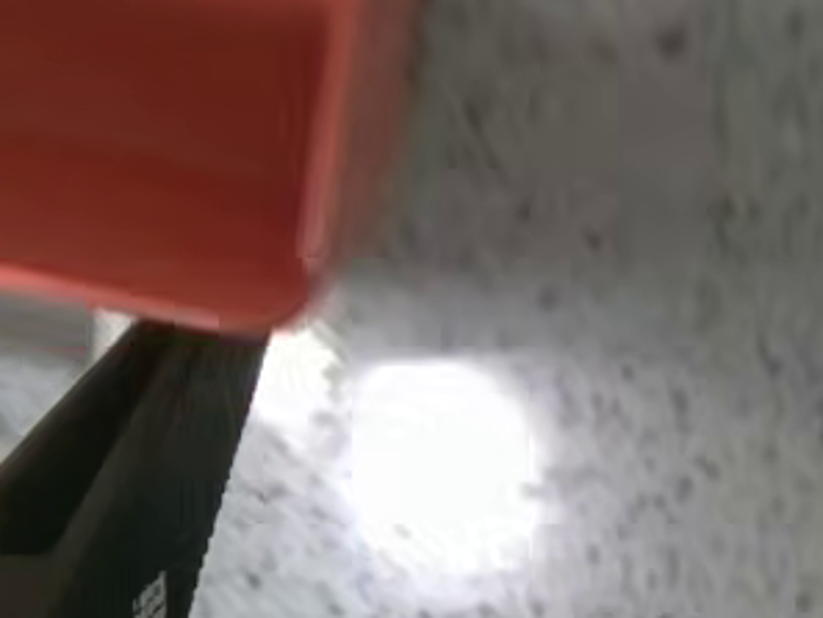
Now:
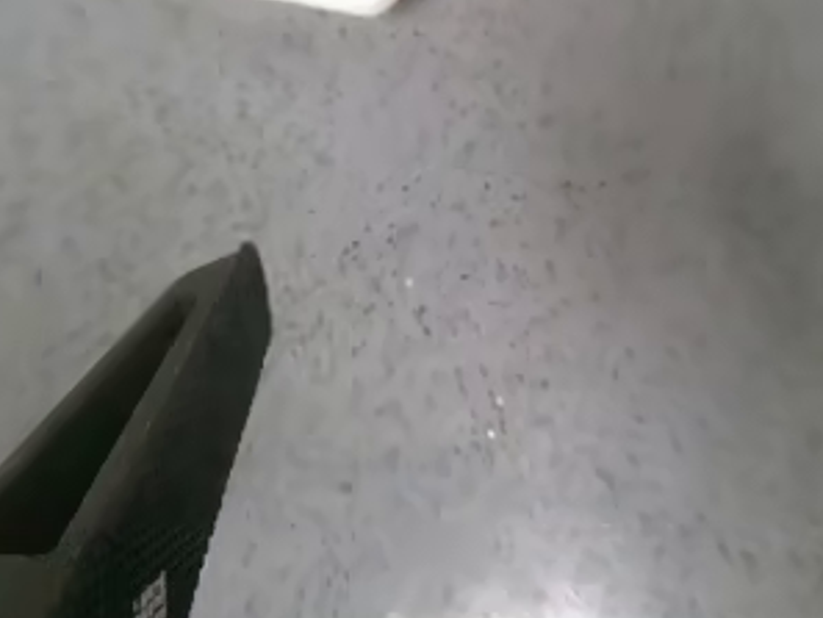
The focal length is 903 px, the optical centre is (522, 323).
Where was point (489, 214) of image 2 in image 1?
[532, 281]
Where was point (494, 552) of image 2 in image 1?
out of view
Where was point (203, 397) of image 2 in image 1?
on the gripper
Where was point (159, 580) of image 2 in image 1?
on the gripper
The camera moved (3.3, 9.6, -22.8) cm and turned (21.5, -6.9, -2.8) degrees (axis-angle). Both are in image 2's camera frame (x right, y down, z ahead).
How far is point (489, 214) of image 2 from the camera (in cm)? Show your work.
Same point in image 1: (532, 281)
Lens distortion: small
Corrected for the turn = (532, 281) rotated by (-21.5, 6.9, 2.8) degrees = (640, 636)
Shift in y = 636 - 214 = 422 px
Pixels from centre = 636 - 323 = 313 px
Depth = (focal length · move down - pixels from centre · move ahead) / shift = (903 · 9.6 - 313 · (-22.8)) / 422 = (8668.8 - (-7136.4)) / 422 = 15805.2 / 422 = 37.5 cm
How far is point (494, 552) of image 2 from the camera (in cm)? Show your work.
Same point in image 1: out of view, so can't triangulate
Depth by eye ≈ 36.3 cm
